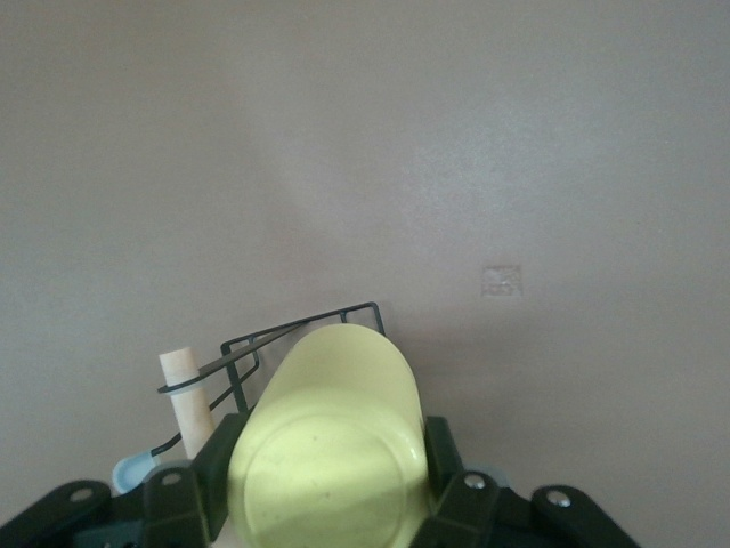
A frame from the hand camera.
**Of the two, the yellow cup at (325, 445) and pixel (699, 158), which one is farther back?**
Pixel (699, 158) is more distant.

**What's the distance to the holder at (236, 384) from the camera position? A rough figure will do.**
Around 354 millimeters.

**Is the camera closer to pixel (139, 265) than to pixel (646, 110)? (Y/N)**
N.

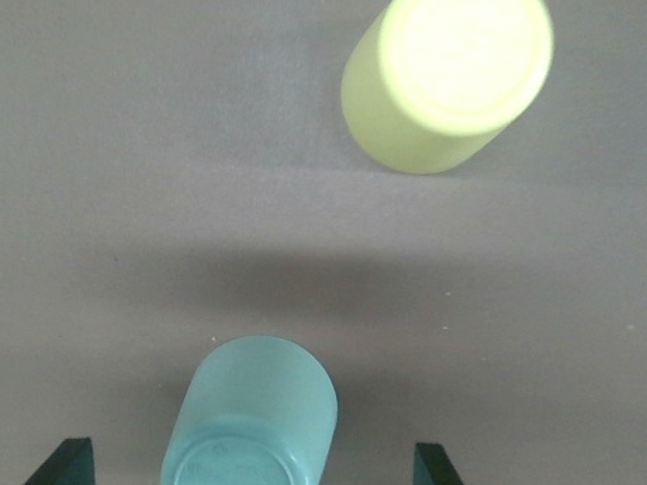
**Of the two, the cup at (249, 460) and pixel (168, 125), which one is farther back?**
Pixel (168, 125) is more distant.

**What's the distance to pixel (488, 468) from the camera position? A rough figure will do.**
Around 274 millimeters.

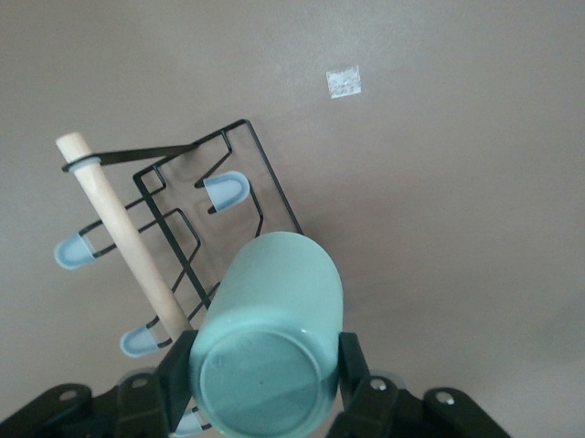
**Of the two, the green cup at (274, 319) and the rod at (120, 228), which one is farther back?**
The rod is more distant.

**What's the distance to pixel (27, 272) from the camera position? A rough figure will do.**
Around 399 millimeters.

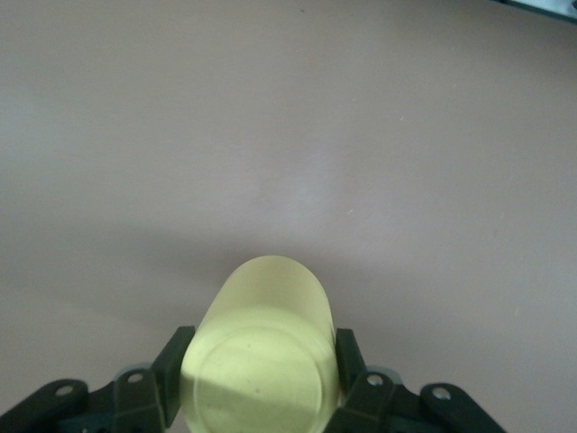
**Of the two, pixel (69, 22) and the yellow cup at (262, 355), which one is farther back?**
Pixel (69, 22) is more distant.

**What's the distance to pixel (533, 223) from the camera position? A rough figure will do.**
Around 298 millimeters.

